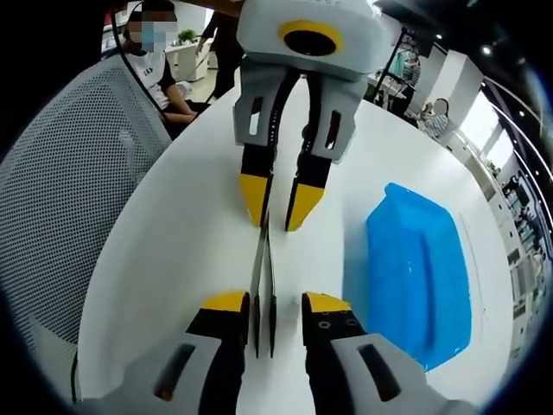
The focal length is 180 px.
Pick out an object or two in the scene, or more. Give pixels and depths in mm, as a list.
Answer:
- container (419, 269): 159 mm

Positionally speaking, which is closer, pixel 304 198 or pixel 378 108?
pixel 304 198

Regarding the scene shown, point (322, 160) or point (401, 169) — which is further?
point (401, 169)

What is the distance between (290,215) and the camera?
144 millimetres

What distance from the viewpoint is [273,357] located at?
9.9 centimetres

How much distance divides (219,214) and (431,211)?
234 mm

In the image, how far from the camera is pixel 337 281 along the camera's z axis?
0.467 feet

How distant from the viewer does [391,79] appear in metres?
1.280

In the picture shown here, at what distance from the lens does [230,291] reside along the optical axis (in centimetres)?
12.3

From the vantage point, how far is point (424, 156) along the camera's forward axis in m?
0.362

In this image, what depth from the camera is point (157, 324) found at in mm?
94

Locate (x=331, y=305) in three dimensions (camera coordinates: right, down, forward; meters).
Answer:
(0.029, 0.051, 0.086)

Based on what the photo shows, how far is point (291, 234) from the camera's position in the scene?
0.529 feet

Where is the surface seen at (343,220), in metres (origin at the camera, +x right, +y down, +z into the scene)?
(0.068, 0.009, 0.181)

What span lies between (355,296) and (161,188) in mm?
215

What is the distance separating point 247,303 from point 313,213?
0.111m

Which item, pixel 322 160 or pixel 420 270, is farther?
pixel 420 270

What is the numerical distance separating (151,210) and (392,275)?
0.720 feet
